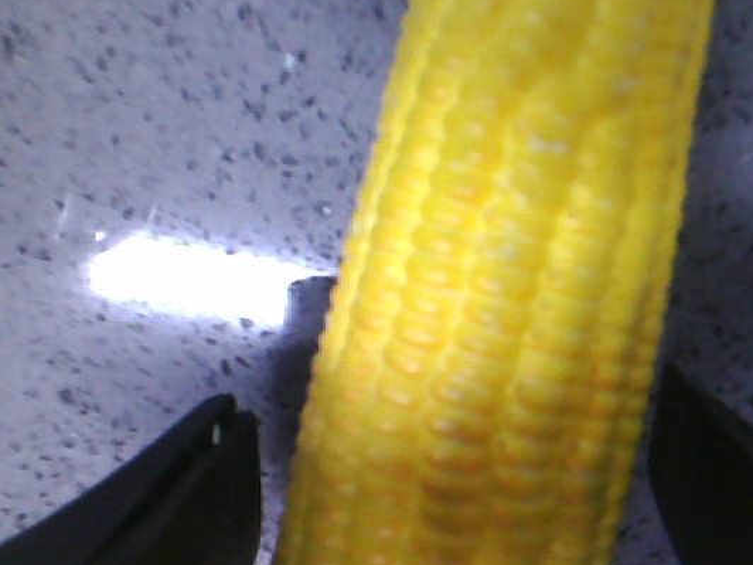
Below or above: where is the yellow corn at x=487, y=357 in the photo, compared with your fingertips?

Above.

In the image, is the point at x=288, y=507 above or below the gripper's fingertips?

Below.

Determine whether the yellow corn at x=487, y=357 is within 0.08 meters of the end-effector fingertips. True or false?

True.

